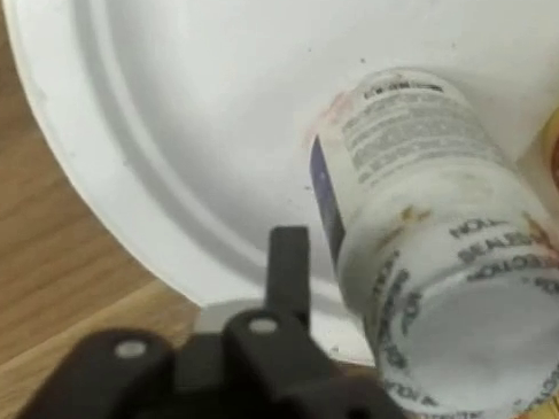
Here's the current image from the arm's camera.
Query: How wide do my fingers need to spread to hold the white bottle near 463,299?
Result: About 0.042 m.
